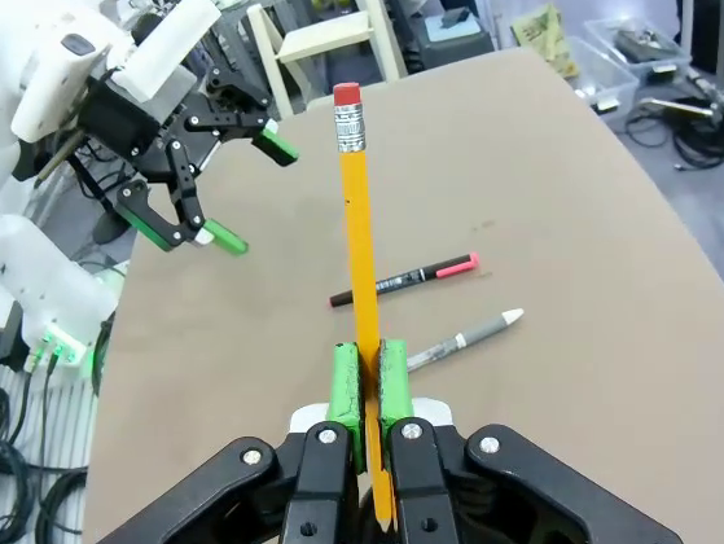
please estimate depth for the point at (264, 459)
Roughly 90 mm.
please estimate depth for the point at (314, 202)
Roughly 509 mm.
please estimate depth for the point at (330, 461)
Roughly 90 mm.
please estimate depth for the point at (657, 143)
Roughly 1529 mm.
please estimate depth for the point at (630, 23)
Roughly 1804 mm.
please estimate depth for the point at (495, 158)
Roughly 467 mm.
